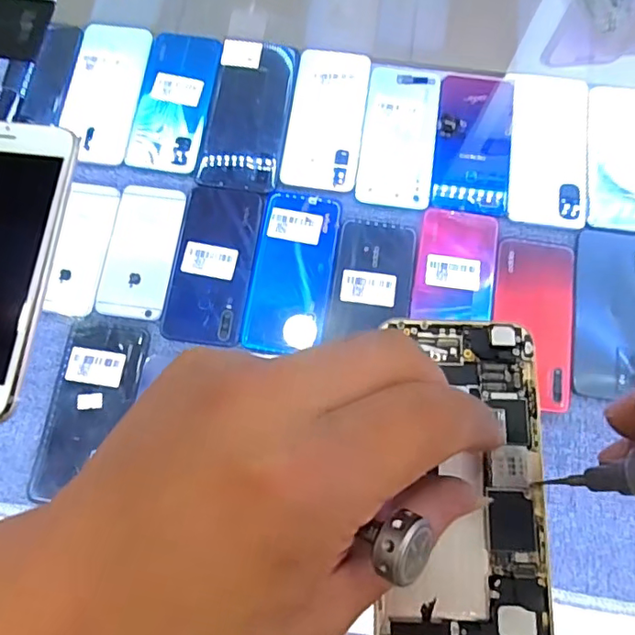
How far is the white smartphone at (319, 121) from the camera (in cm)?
57.5
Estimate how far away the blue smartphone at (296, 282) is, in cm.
53.2
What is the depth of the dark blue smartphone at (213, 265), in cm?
53.8
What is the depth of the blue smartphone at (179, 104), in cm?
58.0
